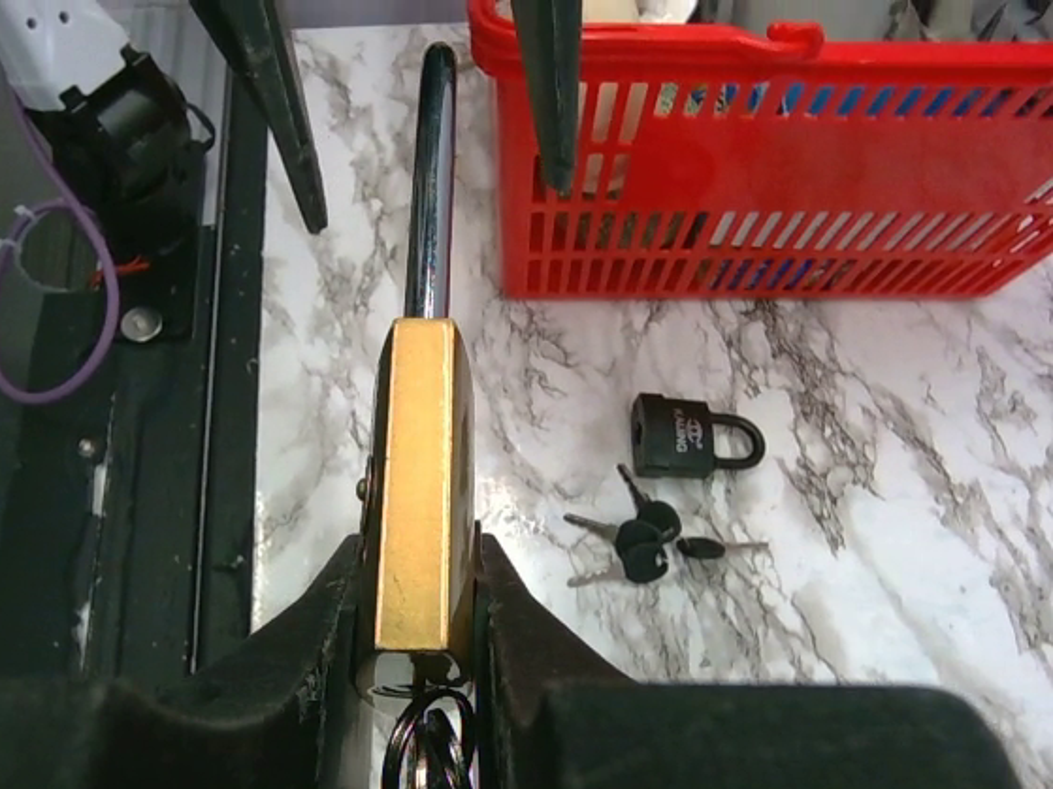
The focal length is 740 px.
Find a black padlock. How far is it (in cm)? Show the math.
Location: (669, 428)
Edge pixels: (698, 403), (698, 477)
Span in the image = 477 - 403 = 74 px
Real span ≈ 5.1 cm
Distance = focal length * real span / span in the image = 740 * 5.1 / 74 = 51.0 cm
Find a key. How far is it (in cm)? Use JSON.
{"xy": [696, 547], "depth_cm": 46.8}
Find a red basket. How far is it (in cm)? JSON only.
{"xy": [792, 164], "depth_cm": 41.9}
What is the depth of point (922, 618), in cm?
46.3
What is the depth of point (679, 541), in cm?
47.4
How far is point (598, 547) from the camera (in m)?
0.480
